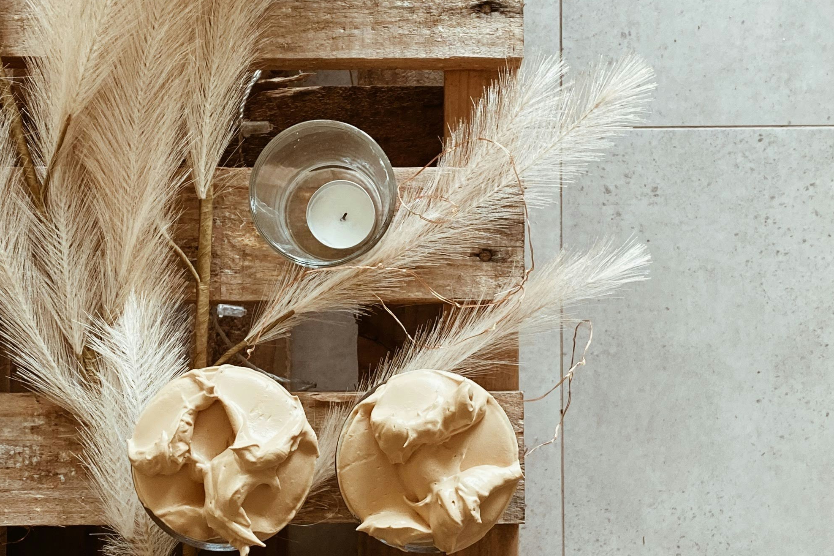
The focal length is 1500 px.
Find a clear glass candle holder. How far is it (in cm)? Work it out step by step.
Location: (322, 192)
Endpoints: (254, 222), (390, 163)
Apparent size = √((390 − 254)² + (222 − 163)²) = 148 px
Physical size ≈ 8.0 cm
Depth = focal length × physical size ÷ apparent size = 1500 × 8.0 ÷ 148 = 81.1 cm
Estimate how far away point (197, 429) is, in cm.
74.4
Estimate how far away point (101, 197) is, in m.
0.855
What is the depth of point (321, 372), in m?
1.056
